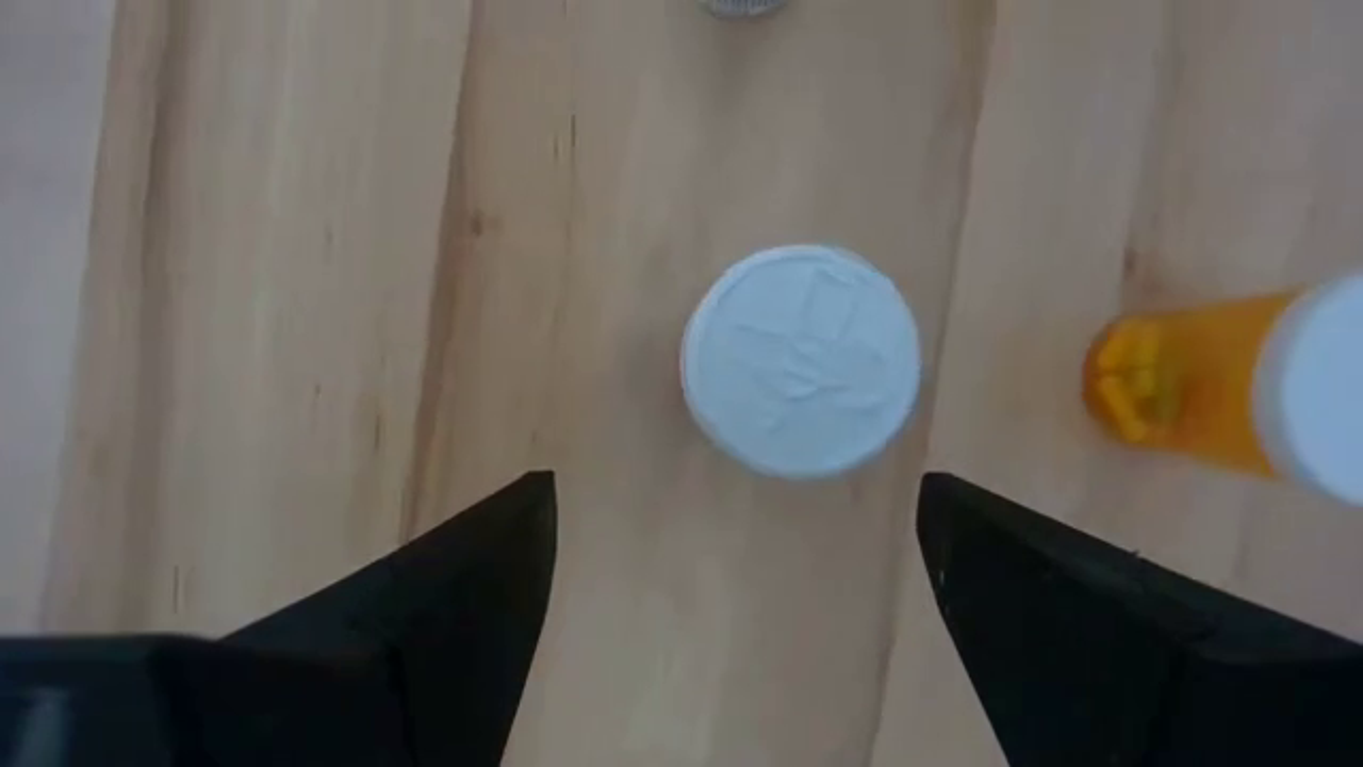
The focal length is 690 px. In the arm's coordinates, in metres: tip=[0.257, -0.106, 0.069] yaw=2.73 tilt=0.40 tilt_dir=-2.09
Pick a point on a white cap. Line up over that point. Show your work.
White cap: pixel (801, 361)
Going straight down, the gripper lands at: (711, 473)
Gap right in the picture: about 0.010 m
Gap up in the picture: about 0.025 m
Picture right, in the arm's axes = (cos(yaw), sin(yaw)) = (cos(2.73), sin(2.73)) = (-0.916, 0.400)
Picture up, in the arm's axes = (-sin(yaw), cos(yaw)) = (-0.400, -0.916)
Move = gap right * picture right + gap up * picture up = 0.010 * (-0.916, 0.400) + 0.025 * (-0.400, -0.916) = (-0.019, -0.019) m
New position = tip + move = (0.257, -0.106) + (-0.019, -0.019) = (0.238, -0.125) m
Length of the move = sqrt((-0.019)^2 + (-0.019)^2) = 0.027 m
Already lined up (within 0.02 m)? 0.027 >= 0.02, so no
